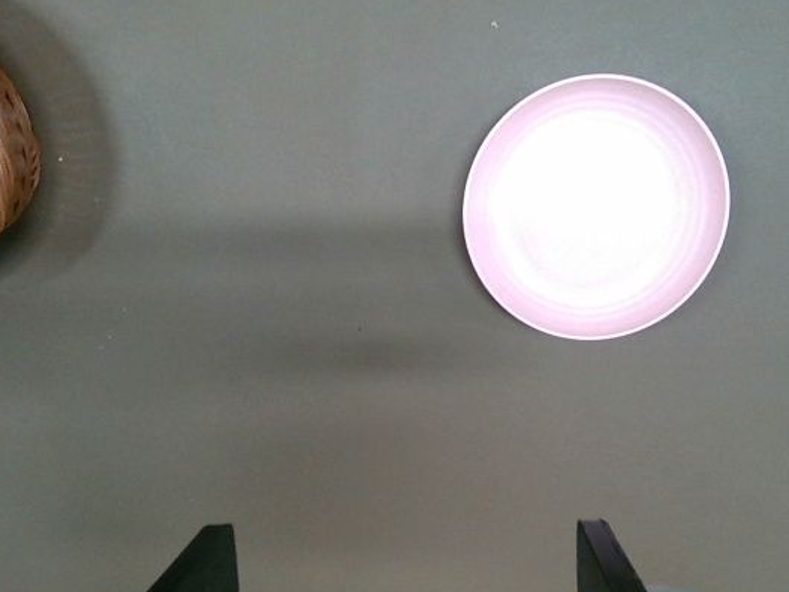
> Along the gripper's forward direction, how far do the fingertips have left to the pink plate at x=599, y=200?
about 11.6 inches
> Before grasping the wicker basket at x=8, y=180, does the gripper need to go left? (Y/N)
Y
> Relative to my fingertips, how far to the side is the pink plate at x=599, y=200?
right 5.2 inches
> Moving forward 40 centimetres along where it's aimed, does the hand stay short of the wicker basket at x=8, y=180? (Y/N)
N
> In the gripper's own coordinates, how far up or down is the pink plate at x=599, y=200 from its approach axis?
up 4.7 inches
